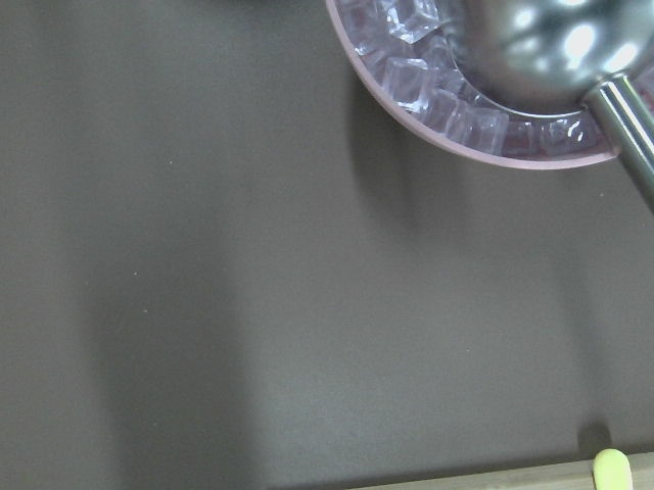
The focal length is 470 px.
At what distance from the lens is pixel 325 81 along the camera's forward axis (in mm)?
302

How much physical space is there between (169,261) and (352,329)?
0.126 metres

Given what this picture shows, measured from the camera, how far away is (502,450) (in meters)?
0.309

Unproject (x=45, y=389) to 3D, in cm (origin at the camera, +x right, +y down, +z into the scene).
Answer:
(-18.5, 9.6, 30.8)

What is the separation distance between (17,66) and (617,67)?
339 millimetres

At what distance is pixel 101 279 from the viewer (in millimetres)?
306

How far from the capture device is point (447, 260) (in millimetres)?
306

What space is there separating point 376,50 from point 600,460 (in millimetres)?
283

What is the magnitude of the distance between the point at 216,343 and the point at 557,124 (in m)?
0.235

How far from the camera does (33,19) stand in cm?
30.0

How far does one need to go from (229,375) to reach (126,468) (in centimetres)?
9.2

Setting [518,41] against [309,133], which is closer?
[518,41]

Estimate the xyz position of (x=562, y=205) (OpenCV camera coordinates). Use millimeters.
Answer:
(151, -24, 305)

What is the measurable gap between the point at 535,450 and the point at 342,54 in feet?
0.941

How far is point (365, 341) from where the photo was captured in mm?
307

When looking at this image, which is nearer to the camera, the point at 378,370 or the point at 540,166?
the point at 540,166

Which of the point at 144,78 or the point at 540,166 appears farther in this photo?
the point at 144,78

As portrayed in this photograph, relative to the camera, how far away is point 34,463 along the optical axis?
30.9 cm

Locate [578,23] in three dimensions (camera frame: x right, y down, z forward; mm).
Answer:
(105, -92, 197)

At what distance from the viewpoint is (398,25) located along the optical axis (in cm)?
24.4

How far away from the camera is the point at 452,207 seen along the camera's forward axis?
305 millimetres
